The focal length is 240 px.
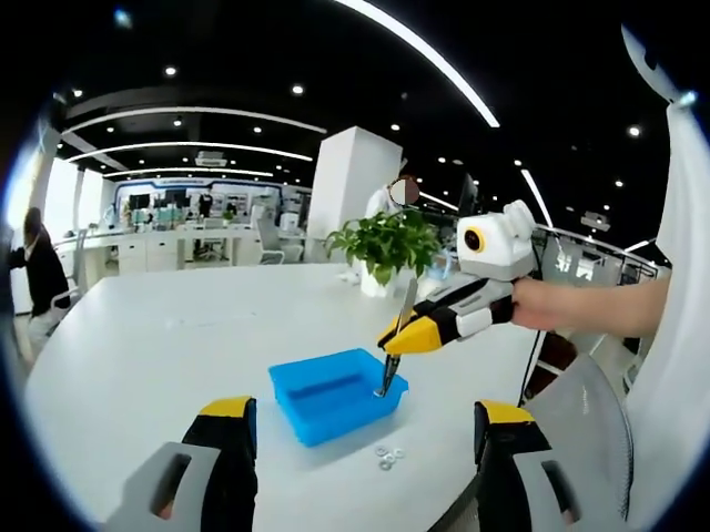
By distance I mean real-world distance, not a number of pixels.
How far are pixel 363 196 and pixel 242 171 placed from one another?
336.0cm

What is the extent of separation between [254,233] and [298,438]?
2632 millimetres

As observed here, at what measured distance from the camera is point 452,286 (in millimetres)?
243

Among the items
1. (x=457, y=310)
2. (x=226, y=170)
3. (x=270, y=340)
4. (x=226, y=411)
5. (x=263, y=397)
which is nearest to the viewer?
(x=226, y=411)

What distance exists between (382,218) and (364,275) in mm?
223

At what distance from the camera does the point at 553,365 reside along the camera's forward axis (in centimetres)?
77.8

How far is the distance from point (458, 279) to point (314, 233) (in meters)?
3.347

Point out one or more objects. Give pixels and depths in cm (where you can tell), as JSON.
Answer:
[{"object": "small silver ring washers", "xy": [388, 457]}, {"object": "thin metal tweezers", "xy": [388, 365], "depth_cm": 20.8}]

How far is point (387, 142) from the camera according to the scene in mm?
2920

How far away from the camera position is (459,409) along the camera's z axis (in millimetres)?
333

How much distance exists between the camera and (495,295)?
192 millimetres

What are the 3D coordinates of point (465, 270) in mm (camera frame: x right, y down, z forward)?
(110, -20, 249)

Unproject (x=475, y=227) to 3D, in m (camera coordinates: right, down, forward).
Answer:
(0.105, -0.059, 0.206)

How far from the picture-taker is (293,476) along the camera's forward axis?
0.189 metres

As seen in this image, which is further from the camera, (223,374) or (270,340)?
(270,340)

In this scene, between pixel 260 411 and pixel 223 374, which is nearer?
pixel 260 411

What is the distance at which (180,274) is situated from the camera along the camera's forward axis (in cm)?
75.0

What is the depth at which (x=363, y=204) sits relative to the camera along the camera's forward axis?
3.059 m
